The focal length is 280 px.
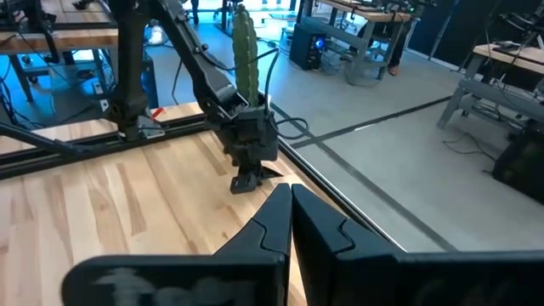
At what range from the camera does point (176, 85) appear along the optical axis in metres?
3.002

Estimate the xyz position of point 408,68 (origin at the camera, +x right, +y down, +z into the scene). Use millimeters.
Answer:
(2274, -1376, 4529)

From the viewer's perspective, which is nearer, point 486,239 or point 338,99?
point 486,239

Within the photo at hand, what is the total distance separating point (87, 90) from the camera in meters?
2.517

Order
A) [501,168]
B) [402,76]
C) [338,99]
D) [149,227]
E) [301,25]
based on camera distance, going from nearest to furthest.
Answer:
[149,227]
[501,168]
[338,99]
[301,25]
[402,76]

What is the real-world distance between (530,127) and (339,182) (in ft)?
5.158

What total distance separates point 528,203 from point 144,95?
2.786 m

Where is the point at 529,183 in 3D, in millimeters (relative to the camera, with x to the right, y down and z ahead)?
(2063, 252, 2179)

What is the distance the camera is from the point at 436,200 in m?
2.052

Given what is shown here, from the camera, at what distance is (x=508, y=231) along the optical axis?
6.137 ft

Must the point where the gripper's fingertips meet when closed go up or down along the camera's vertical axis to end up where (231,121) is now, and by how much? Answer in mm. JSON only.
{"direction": "up", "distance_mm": 78}

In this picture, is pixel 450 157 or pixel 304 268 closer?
pixel 304 268

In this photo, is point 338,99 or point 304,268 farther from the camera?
point 338,99

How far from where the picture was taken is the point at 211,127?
57.8 cm

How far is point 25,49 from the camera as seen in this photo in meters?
1.300

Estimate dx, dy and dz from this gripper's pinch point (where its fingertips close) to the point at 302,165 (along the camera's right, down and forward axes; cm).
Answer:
(7.6, 1.9, 65.8)

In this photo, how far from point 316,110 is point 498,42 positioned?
1.795 m

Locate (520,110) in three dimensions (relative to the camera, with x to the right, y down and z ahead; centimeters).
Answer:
(210.9, -34.4, 230.2)

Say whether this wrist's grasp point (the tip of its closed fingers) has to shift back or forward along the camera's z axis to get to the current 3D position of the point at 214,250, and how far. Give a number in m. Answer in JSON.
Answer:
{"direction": "forward", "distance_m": 0.433}

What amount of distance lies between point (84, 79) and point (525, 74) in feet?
13.201

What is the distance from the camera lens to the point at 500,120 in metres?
2.732

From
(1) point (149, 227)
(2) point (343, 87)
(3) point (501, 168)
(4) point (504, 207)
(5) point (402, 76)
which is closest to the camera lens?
(1) point (149, 227)

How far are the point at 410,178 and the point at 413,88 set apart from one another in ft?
6.906

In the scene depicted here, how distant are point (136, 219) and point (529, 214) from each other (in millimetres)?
2661

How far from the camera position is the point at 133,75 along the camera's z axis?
630mm

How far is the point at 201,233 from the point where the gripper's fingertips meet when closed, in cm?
50.7

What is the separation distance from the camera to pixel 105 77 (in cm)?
259.2
